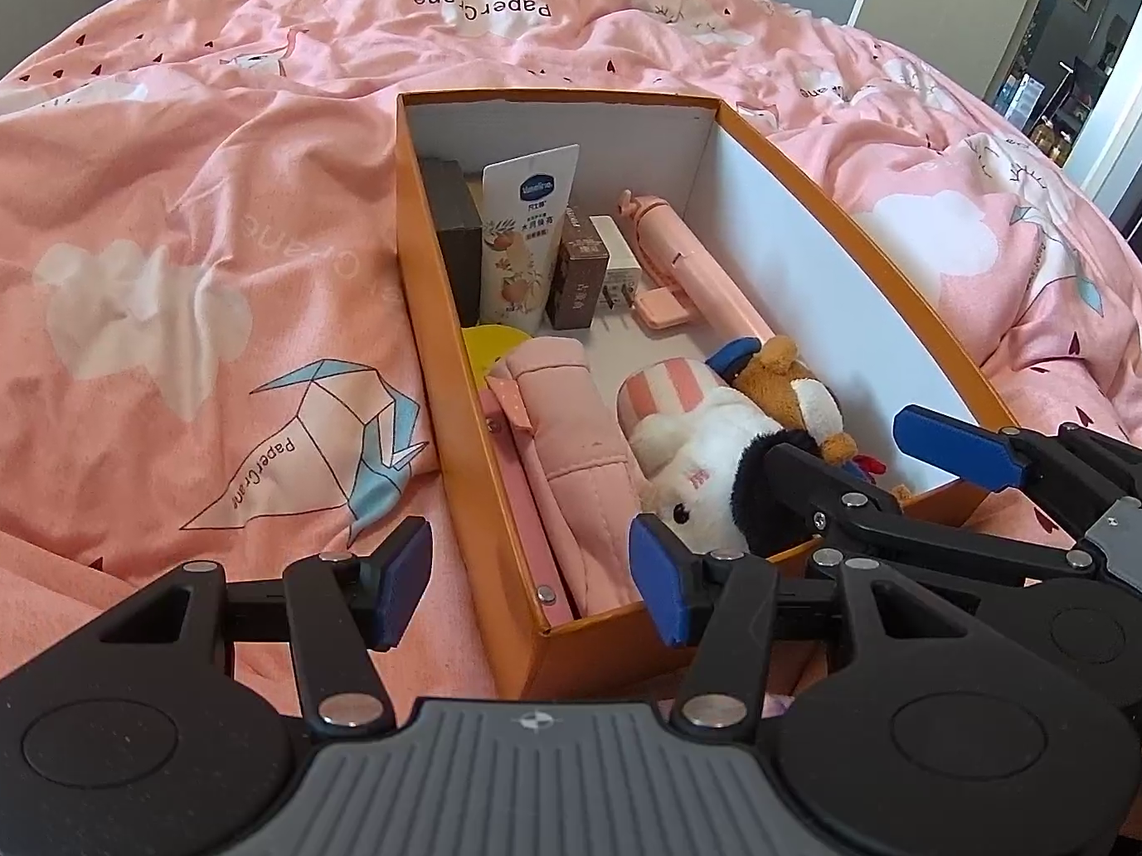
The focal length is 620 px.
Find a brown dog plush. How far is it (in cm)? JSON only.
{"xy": [789, 384], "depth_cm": 26.8}
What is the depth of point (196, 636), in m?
0.071
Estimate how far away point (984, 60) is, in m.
1.781
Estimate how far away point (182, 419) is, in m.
0.271
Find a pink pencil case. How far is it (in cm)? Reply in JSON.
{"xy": [574, 433], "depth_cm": 21.8}
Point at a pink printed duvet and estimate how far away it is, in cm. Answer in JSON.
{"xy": [143, 292], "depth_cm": 28.7}
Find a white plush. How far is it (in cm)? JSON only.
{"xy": [697, 442], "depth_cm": 22.4}
